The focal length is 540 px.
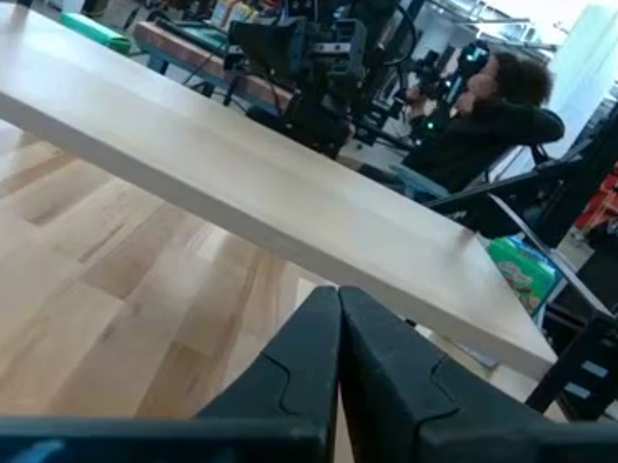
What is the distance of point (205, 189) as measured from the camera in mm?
248

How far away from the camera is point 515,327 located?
28.0 cm

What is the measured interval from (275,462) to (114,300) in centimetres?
38.7

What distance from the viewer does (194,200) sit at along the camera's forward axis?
0.805ft

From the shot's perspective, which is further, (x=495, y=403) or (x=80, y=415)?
(x=80, y=415)

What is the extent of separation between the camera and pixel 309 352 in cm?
7.5

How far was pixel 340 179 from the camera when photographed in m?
0.390

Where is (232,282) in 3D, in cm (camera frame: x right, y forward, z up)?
(-7.1, 49.9, -4.7)

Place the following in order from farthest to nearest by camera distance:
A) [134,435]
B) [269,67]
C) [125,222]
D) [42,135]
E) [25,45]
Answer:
[269,67], [125,222], [25,45], [42,135], [134,435]

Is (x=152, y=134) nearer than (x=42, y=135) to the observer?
No

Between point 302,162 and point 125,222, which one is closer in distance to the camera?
point 302,162

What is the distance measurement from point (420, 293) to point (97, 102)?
19.6 centimetres

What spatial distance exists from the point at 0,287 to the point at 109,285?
0.253 feet

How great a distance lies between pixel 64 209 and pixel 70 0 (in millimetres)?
5694

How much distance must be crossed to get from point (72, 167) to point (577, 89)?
15.829 ft

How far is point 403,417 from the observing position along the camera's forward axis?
0.212ft

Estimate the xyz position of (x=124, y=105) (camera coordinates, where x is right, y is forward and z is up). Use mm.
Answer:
(-105, 302, 72)

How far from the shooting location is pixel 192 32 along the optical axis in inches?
76.75

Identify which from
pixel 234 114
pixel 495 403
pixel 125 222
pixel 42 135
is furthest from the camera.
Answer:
pixel 125 222

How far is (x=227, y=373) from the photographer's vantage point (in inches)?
15.04

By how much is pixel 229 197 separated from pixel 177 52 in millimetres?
1599

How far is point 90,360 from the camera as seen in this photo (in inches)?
12.97

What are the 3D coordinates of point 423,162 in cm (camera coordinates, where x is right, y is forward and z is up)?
(43.1, 204.2, 26.2)
